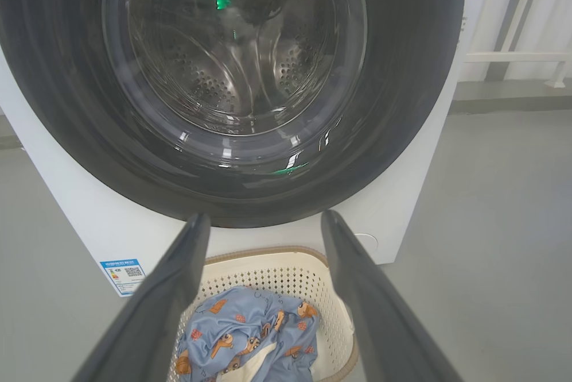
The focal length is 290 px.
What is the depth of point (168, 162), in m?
0.386
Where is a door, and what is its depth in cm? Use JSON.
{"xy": [50, 113], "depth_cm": 32.0}
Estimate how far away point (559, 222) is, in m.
0.695
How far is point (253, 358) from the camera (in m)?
0.407
